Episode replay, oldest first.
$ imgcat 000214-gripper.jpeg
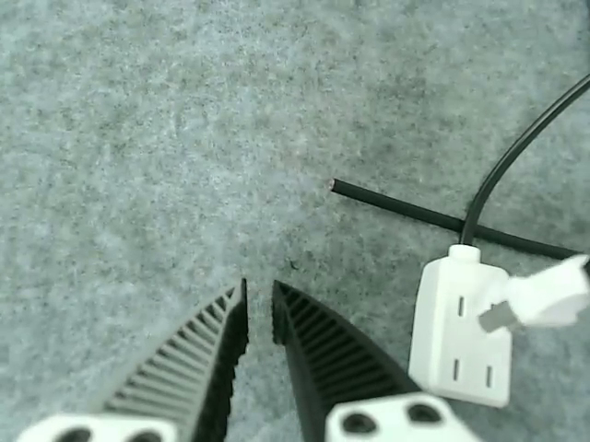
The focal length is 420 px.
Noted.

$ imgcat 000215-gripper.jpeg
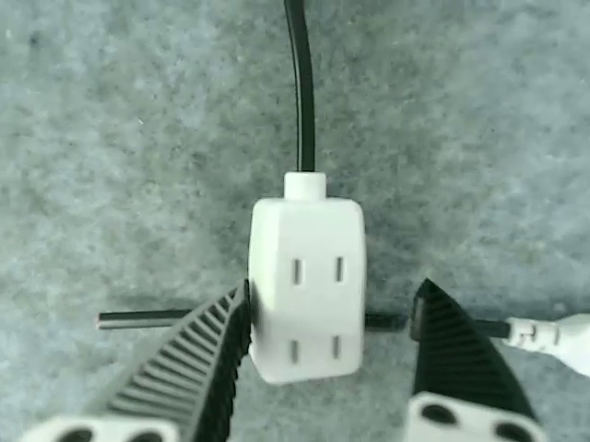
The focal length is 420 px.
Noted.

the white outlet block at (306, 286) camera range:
106 millimetres.
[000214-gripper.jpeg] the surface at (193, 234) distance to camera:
165 millimetres.
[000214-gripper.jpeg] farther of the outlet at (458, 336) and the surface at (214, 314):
The outlet at (458, 336).
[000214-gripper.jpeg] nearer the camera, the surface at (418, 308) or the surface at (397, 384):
The surface at (397, 384).
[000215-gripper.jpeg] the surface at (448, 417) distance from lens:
74 millimetres.
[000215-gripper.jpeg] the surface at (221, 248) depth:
130 millimetres.
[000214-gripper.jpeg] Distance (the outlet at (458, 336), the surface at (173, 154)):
128 millimetres.
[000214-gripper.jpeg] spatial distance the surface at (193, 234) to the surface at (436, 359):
101 millimetres.
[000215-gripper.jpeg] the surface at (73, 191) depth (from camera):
124 millimetres.
